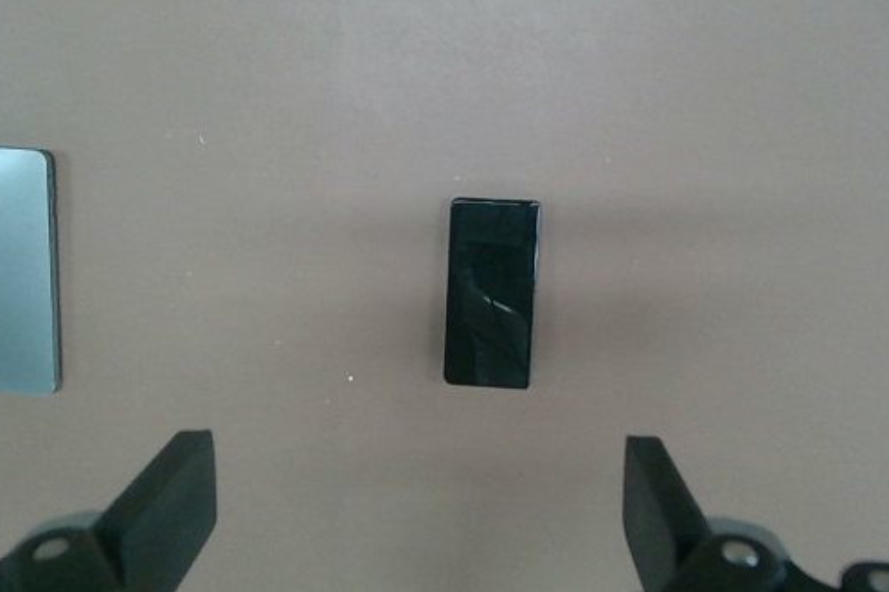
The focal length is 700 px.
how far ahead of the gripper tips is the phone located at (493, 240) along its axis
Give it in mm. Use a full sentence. The approach-axis offset between the TCP and the phone located at (493, 240) is 399 millimeters.
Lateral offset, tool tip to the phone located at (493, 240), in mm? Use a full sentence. Measured sideways from the fingers, the position of the phone located at (493, 240) is 32 millimeters to the right.
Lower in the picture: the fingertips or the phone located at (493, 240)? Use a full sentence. The fingertips are lower in the picture.
